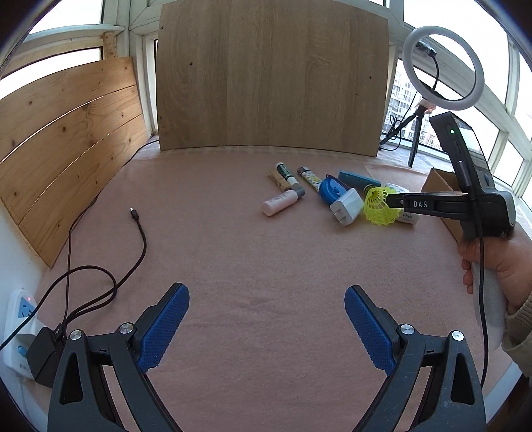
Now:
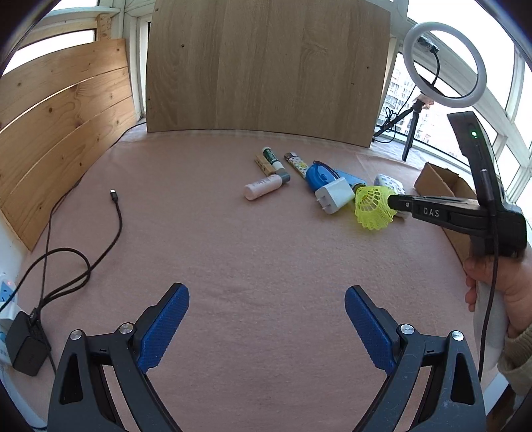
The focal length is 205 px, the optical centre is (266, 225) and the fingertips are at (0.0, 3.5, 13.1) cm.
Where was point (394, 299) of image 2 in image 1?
[407, 301]
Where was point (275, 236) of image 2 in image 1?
[295, 249]
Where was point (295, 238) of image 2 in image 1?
[313, 250]
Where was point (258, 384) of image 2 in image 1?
[287, 386]
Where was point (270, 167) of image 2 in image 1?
[284, 182]
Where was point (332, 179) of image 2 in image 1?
[344, 192]
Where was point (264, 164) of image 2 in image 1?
[278, 180]
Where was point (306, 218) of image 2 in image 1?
[322, 231]
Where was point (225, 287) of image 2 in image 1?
[252, 299]
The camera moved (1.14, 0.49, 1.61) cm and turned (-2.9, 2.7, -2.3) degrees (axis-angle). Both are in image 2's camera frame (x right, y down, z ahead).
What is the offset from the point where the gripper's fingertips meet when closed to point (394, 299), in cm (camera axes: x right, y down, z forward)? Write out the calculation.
Match in image 1: (407, 301)
Lens distortion: too large to triangulate
Depth by eye ≈ 18.2 cm
Right of the camera ≈ 14.0 cm
Down from the camera ≈ 8.0 cm
From the fingertips = (right, down, depth) − fingertips = (14.0, 8.0, 18.2) − (0.0, 3.5, 13.1) = (14.0, 4.5, 5.1) cm
Between the fingers? no
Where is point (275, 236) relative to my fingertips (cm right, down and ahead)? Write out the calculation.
Match in image 1: (295, 249)
Lens distortion: small
Corrected for the turn = (295, 249) rotated by (2.9, -2.7, 2.3) degrees = (284, 239)
Parallax in x = 284 − 275 = 9 px, too small to triangulate
Depth by eye ≈ 22.5 cm
Right of the camera = (x − centre x) × depth ÷ focal length = (275 − 266) × 22.5 ÷ 205 = 1.0 cm
Down from the camera = (y − centre y) × depth ÷ focal length = (236 − 225) × 22.5 ÷ 205 = 1.2 cm
From the fingertips = (right, down, depth) − fingertips = (1.0, 1.2, 22.5) − (0.0, 3.5, 13.1) = (1.0, -2.3, 9.4) cm
Between the fingers? no
